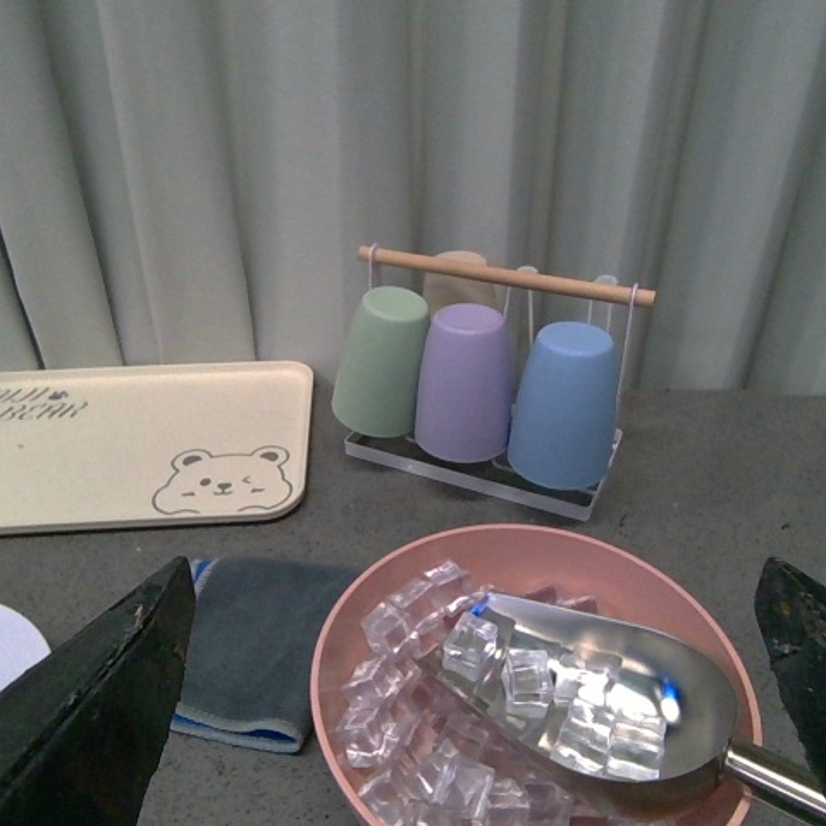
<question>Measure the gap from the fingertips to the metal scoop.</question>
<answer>24 centimeters</answer>
